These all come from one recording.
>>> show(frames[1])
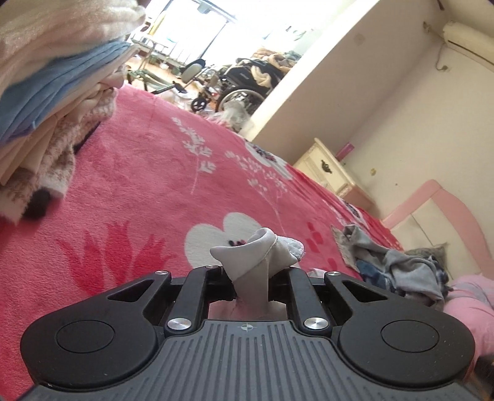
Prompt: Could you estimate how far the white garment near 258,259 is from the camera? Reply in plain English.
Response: Estimated at 101 mm.

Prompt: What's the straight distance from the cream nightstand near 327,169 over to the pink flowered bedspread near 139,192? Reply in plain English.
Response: It's about 1450 mm.

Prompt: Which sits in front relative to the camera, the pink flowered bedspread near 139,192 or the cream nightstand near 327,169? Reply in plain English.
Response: The pink flowered bedspread is the nearer one.

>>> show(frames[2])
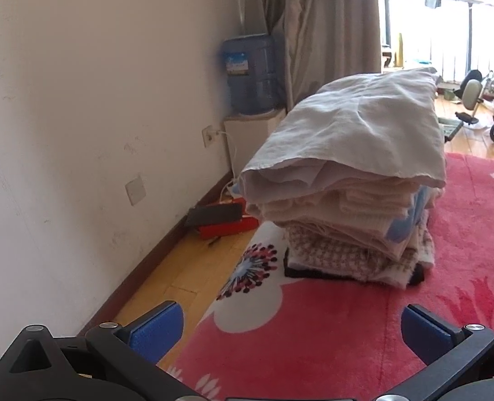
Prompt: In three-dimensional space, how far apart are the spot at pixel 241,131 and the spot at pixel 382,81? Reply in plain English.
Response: roughly 1300 mm

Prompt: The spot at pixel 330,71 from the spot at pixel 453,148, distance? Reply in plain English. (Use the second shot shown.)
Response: Just about 1025 mm.

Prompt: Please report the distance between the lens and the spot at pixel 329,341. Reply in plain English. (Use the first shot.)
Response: 54 mm, roughly.

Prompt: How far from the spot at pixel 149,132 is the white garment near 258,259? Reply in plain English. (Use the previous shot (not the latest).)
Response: Close to 416 mm.

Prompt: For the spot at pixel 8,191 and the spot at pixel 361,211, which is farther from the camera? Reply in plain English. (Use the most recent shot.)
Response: Looks like the spot at pixel 8,191.

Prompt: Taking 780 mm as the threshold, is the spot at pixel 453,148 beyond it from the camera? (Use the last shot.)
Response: yes

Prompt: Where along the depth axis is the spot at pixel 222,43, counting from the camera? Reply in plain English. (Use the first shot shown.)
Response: Depth: 2544 mm.

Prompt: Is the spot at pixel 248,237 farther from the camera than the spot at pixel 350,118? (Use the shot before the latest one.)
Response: no

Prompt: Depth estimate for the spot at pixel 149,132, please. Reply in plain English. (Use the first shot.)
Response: Maybe 422 mm.

